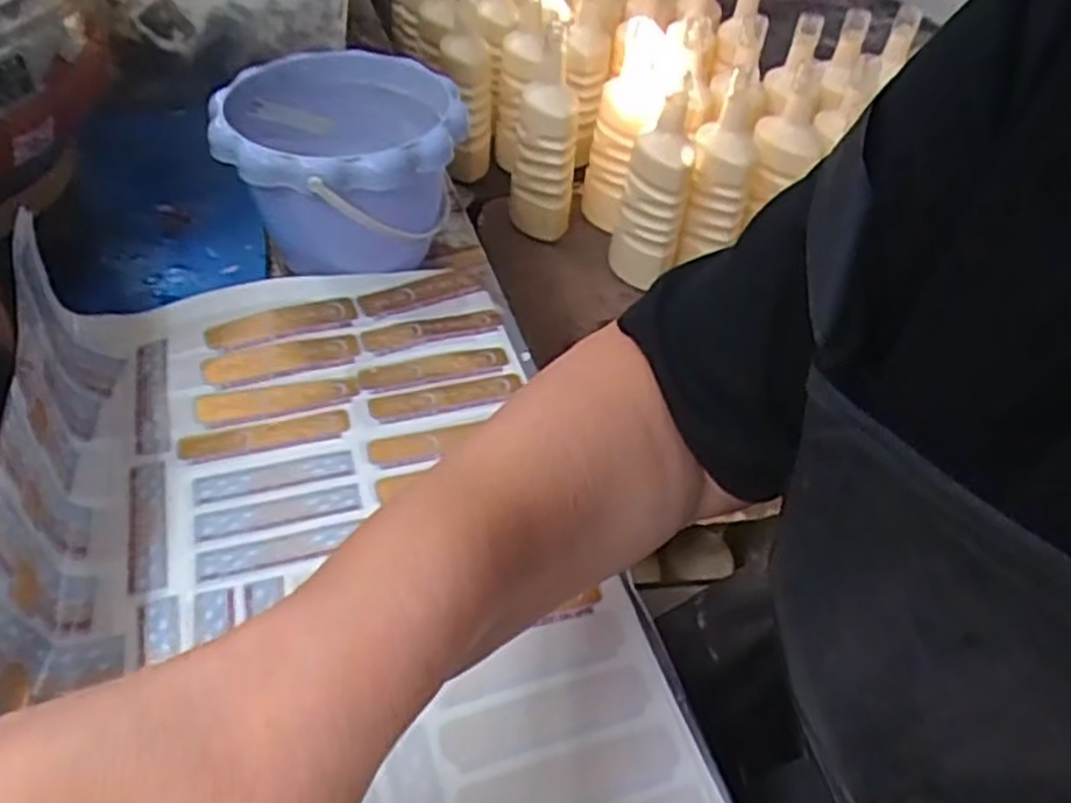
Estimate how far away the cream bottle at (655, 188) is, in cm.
101.4
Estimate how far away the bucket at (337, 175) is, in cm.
56.4
